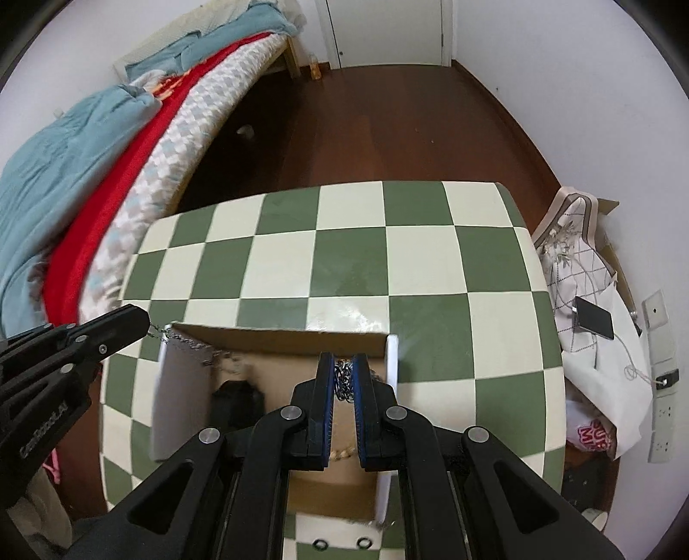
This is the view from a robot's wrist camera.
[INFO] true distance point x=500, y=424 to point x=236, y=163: 1.355 m
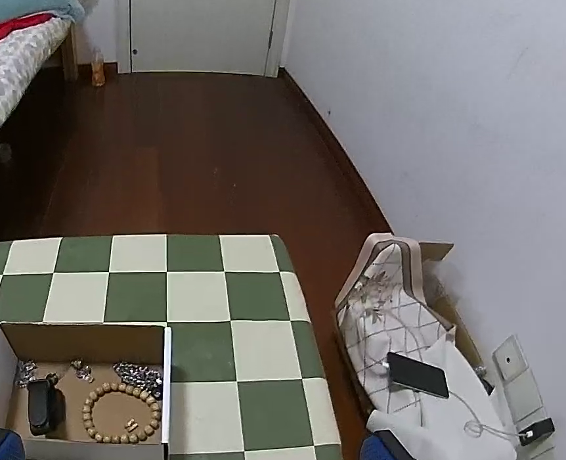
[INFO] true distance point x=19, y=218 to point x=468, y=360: 1.390 m
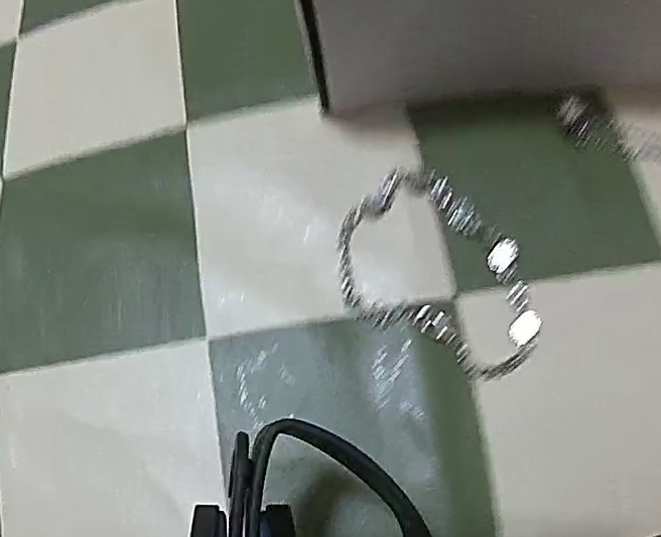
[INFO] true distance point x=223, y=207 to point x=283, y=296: 0.038 m
